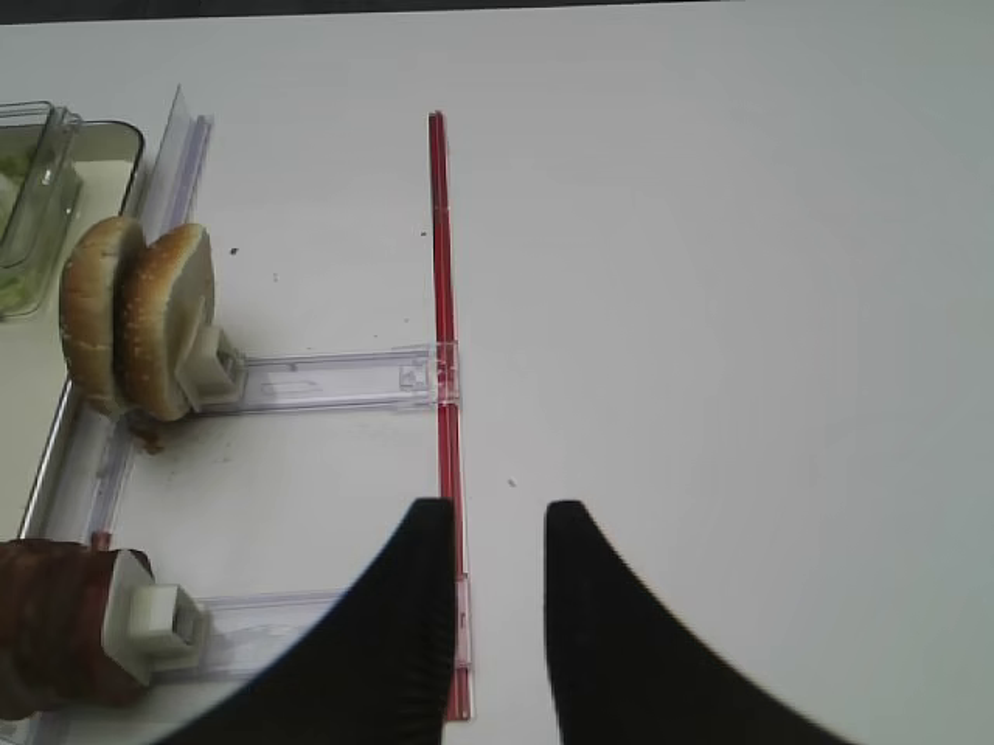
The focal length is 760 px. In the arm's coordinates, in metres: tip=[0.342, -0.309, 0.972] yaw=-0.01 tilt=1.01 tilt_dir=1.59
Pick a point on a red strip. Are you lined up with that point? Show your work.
Red strip: at (451, 474)
Spot straight below the gripper: (515, 723)
Gap right in the image ≈ -0.027 m
Gap up in the image ≈ 0.097 m
Image right, in the arm's axes = (cos(yaw), sin(yaw)) = (cos(-0.01), sin(-0.01)) = (1.000, -0.010)
Image up, in the arm's axes = (-sin(yaw), cos(yaw)) = (0.010, 1.000)
Move = gap right × image right + gap up × image up = -0.027 × (1.000, -0.010) + 0.097 × (0.010, 1.000) = (-0.026, 0.097) m
New position = tip + move = (0.342, -0.309) + (-0.026, 0.097) = (0.316, -0.212) m
Distance to move = √((-0.026)² + 0.097²) = 0.100 m
Lined up (within 0.02 m)? 0.100 ≥ 0.02, so no
